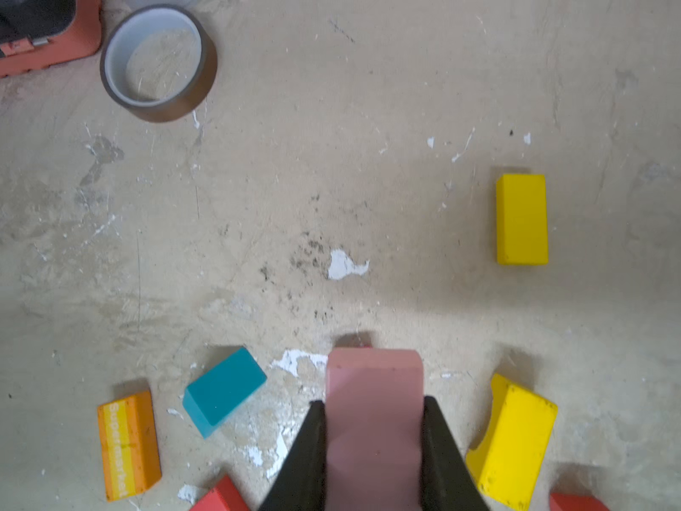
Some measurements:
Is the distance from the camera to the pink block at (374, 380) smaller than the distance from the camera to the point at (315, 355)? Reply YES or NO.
YES

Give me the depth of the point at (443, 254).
Approximately 20.3 cm

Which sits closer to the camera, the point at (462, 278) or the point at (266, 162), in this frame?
The point at (462, 278)

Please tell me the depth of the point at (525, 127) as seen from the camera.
Approximately 20.5 cm

